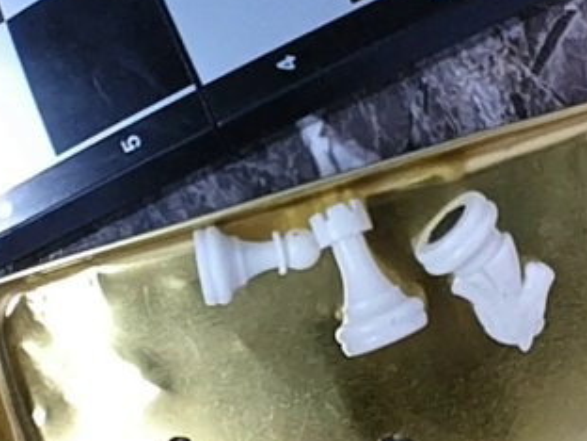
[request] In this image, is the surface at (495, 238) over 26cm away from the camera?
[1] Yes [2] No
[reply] [2]
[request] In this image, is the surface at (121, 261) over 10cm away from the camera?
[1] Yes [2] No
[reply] [1]
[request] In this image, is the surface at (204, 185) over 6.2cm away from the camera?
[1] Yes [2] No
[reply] [1]
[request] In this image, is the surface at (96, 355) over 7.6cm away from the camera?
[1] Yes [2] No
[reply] [1]
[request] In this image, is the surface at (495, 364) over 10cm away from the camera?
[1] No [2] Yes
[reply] [2]
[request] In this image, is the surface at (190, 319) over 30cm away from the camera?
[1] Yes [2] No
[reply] [2]
